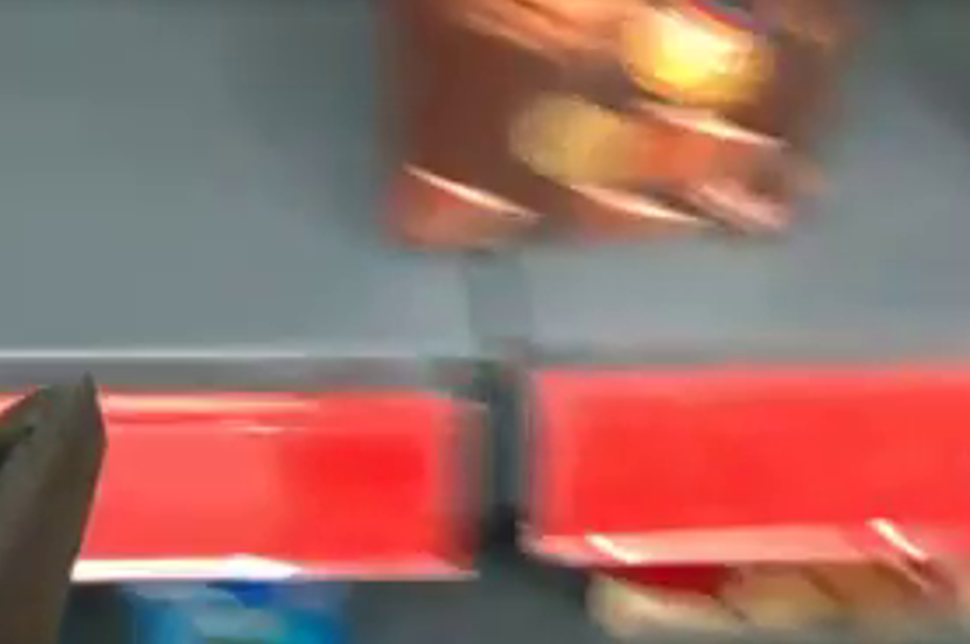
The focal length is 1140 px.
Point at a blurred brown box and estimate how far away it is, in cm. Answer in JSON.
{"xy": [632, 19], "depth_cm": 22.8}
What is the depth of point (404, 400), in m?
0.240
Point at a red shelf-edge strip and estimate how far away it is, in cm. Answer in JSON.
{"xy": [225, 495], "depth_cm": 24.7}
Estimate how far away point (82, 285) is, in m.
0.251
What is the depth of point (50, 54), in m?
0.303
